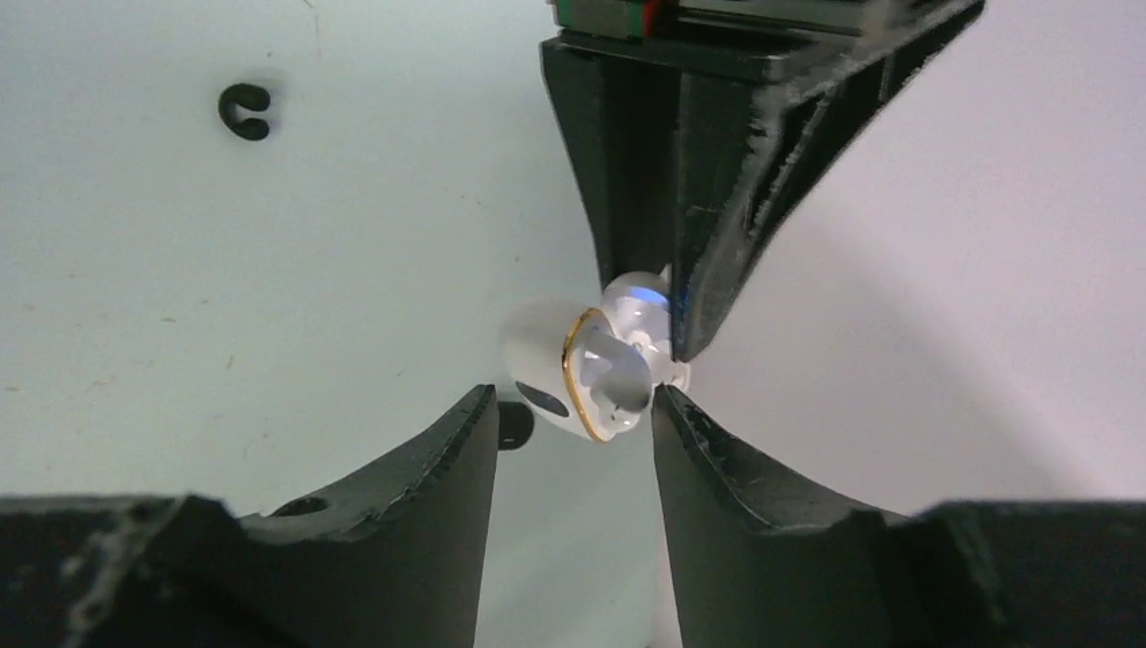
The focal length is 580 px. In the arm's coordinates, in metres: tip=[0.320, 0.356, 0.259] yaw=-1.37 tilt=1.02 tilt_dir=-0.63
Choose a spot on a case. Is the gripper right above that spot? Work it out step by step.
Case: at (596, 362)
Going straight down, the gripper lands at: (548, 384)
Gap right in the picture: about 0.011 m
Gap up in the picture: about 0.005 m
Picture right, in the arm's axes = (cos(yaw), sin(yaw)) = (cos(-1.37), sin(-1.37)) = (0.199, -0.980)
Picture up, in the arm's axes = (-sin(yaw), cos(yaw)) = (0.980, 0.199)
Move = gap right * picture right + gap up * picture up = 0.011 * (0.199, -0.980) + 0.005 * (0.980, 0.199) = (0.007, -0.010) m
New position = tip + move = (0.320, 0.356) + (0.007, -0.010) = (0.327, 0.346) m
Distance to move = sqrt(0.007^2 + (-0.010)^2) = 0.012 m
Lined up (within 0.02 m)? 0.012 < 0.02, so yes
